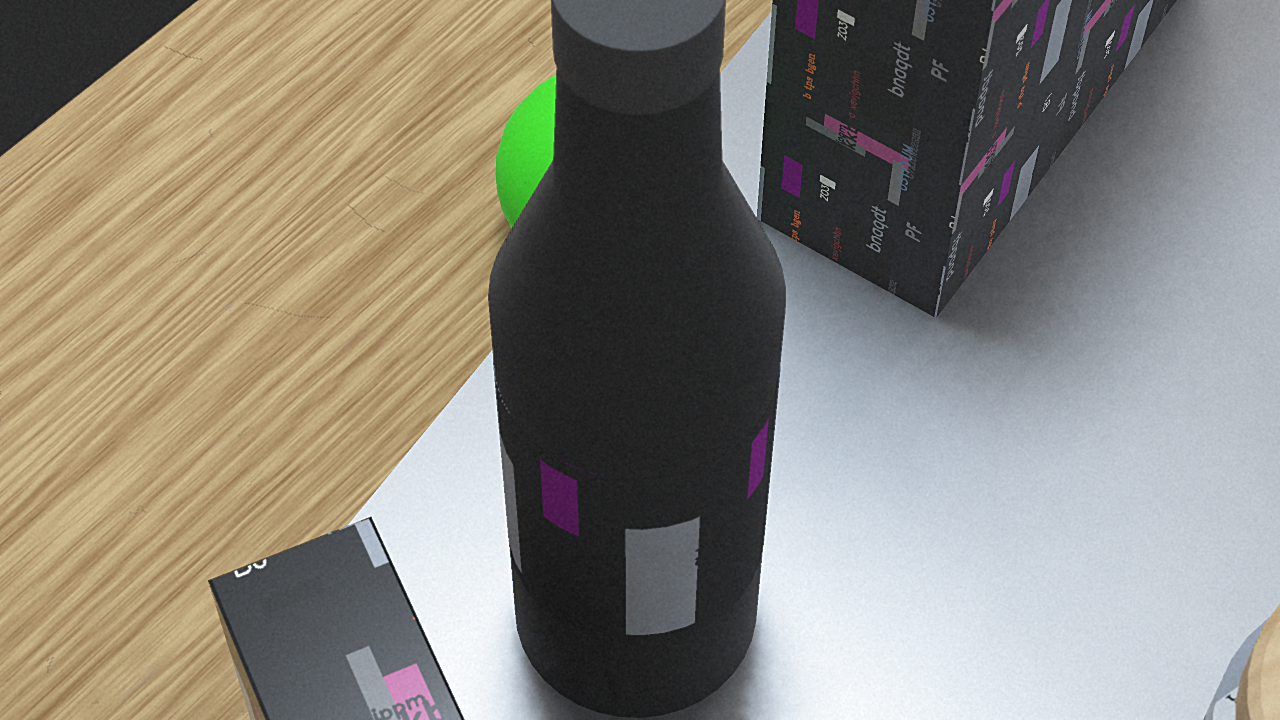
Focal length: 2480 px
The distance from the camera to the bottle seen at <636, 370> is 47.4 centimetres.
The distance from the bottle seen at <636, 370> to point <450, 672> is 15.6 centimetres.
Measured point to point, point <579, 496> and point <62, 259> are 22.2 centimetres apart.
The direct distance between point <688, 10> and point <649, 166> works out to 3.4 centimetres.
